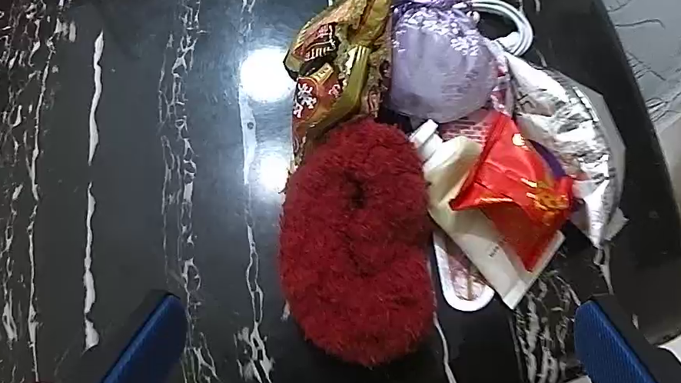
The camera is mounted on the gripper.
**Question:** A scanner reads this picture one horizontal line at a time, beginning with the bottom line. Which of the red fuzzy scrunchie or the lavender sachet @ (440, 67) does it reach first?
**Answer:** the red fuzzy scrunchie

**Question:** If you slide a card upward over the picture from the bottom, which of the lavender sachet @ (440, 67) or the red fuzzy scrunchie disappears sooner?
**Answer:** the red fuzzy scrunchie

